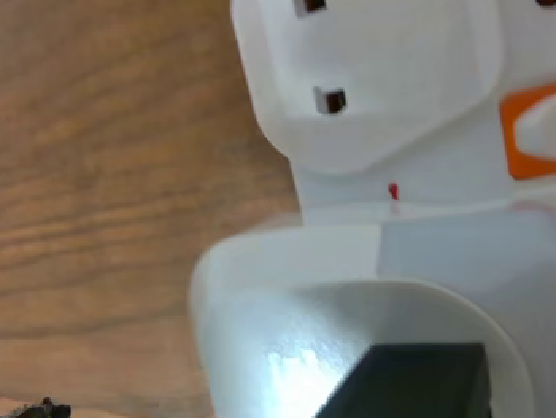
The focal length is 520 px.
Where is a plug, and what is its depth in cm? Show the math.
Location: (369, 32)
Opposite edges: (245, 65), (501, 65)
Apparent size = 501 - 245 = 256 px
Actual size ≈ 4.7 cm
Depth = focal length · actual size / apparent size = 520 · 4.7 / 256 = 9.5 cm
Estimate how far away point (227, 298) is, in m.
0.086
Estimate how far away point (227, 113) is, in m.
0.141
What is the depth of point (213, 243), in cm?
15.4
